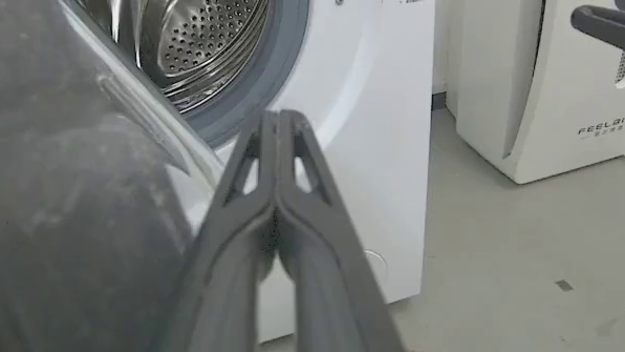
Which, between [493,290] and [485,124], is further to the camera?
[485,124]

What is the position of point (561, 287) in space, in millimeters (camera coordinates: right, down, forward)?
(360, 159, 788)

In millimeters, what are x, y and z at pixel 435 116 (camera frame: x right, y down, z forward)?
(288, -141, 1217)

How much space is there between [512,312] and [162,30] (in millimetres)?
677

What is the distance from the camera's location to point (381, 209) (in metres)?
0.641

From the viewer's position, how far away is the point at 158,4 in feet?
2.588

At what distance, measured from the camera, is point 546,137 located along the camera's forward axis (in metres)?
0.918

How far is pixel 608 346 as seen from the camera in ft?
2.305

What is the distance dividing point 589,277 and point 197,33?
2.352ft

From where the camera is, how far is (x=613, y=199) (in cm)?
93.6

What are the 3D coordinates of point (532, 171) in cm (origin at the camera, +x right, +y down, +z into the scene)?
(40.0, -0.9, 96.4)

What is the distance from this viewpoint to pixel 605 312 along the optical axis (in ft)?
2.443

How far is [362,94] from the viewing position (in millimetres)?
544

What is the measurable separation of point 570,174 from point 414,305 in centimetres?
45.0

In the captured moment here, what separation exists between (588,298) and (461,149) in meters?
0.410

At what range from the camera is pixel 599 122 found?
0.938m

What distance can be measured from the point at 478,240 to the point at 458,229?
3.8 centimetres

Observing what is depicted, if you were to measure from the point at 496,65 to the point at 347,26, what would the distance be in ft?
1.620

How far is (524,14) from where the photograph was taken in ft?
2.652
